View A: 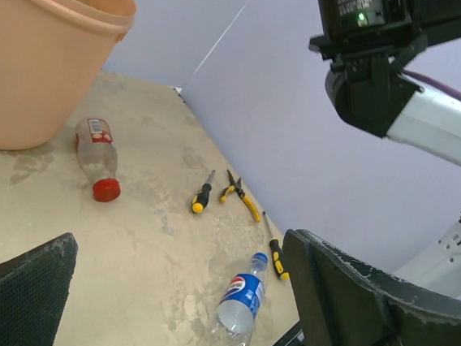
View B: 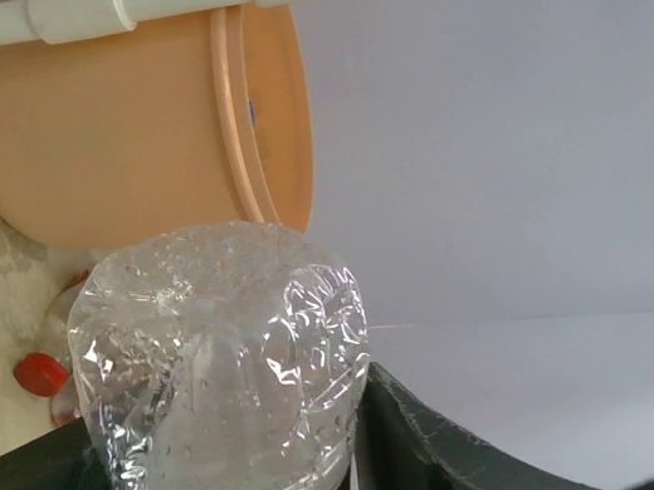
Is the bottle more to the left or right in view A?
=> Left
